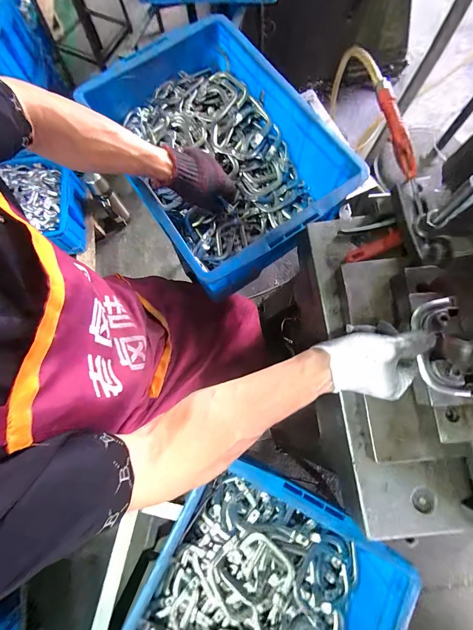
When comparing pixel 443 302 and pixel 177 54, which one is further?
pixel 177 54

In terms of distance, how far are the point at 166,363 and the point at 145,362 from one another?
0.234 feet

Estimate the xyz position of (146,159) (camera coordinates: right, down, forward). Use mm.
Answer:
(-140, -242, 429)

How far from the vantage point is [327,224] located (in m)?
0.443

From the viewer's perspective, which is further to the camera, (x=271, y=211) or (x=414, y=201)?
(x=271, y=211)

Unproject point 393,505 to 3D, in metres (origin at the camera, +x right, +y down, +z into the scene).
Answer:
(0.203, 0.247, 0.359)

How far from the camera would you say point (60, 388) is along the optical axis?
25.9 centimetres

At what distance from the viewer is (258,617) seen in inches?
18.47

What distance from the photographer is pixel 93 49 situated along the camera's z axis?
146.4cm

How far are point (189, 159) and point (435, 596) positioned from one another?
5.298 ft

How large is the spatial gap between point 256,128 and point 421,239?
42.3 centimetres

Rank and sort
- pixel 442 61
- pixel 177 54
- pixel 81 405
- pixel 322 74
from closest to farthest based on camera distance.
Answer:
pixel 81 405, pixel 177 54, pixel 442 61, pixel 322 74

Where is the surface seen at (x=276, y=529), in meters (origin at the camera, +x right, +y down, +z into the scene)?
(0.074, 0.393, 0.508)

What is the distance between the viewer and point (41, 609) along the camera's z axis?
3.075 ft

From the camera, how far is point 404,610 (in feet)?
1.307

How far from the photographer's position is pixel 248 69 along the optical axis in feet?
1.881

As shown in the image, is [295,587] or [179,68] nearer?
[295,587]

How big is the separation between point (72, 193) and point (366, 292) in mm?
1263

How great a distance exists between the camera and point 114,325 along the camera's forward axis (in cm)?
41.7

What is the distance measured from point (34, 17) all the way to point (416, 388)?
225.4 cm

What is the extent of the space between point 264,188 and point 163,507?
719mm

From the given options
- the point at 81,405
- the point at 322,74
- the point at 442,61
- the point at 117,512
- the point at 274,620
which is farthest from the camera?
the point at 322,74

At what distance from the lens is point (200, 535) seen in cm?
52.6
